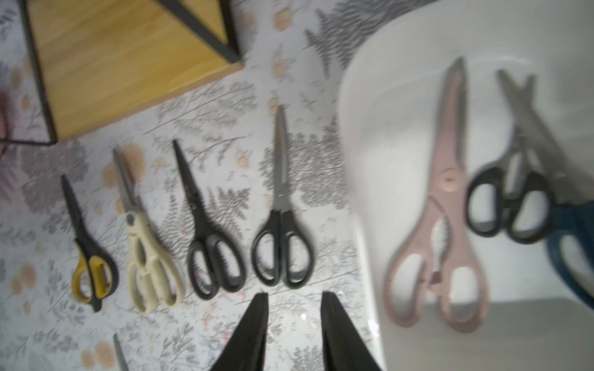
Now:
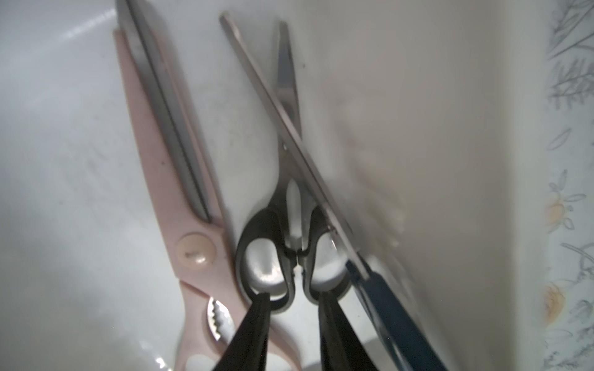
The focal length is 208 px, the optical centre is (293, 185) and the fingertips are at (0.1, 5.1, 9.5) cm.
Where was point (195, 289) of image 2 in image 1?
[438, 204]
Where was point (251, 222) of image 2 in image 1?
[485, 173]
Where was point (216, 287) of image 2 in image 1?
[451, 207]
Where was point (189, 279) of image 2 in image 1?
[437, 196]
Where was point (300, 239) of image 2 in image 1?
[511, 193]
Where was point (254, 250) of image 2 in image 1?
[480, 191]
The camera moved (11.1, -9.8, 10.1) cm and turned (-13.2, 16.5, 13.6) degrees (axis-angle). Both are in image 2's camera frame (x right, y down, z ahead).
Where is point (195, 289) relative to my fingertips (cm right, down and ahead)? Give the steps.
Same point in image 1: (438, 204)
Lens distortion: small
Without the rotation = (438, 204) rotated by (13.2, -16.5, -13.6) degrees = (359, 132)
Shift in x = 359 − 195 = 164 px
Pixels from centre = 359 − 293 = 66 px
Depth = (focal length × move right − pixels from centre × move ahead) / shift = (208 × 11.1 − 66 × 10.1) / 164 = (2308.8 − 666.6) / 164 = 1642.2 / 164 = 10.0 cm
Right of the camera ≈ -4.7 cm
Down from the camera ≈ 4.7 cm
Offset = (right, down, depth) − fingertips = (-4.7, 4.7, 10.0) − (0.1, 5.1, 9.5) = (-4.8, -0.4, 0.5) cm
Between the fingers? maybe
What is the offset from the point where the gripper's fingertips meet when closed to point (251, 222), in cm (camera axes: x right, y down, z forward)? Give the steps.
Same point in image 1: (485, 173)
Lens distortion: small
Without the rotation = (485, 173) rotated by (13.2, -16.5, -13.6) degrees = (391, 97)
Shift in x = 391 − 251 = 140 px
Pixels from centre = 391 − 293 = 98 px
Depth = (focal length × move right − pixels from centre × move ahead) / shift = (208 × 11.1 − 98 × 10.1) / 140 = (2308.8 − 989.8) / 140 = 1319 / 140 = 9.4 cm
Right of the camera = (x − centre x) × depth / focal length = (251 − 293) × 9.4 / 208 = -1.9 cm
Down from the camera = (y − centre y) × depth / focal length = (222 − 185) × 9.4 / 208 = 1.7 cm
Offset = (right, down, depth) − fingertips = (-1.9, 1.7, 9.4) − (0.1, 5.1, 9.5) = (-2.0, -3.4, -0.1) cm
Between the fingers? no
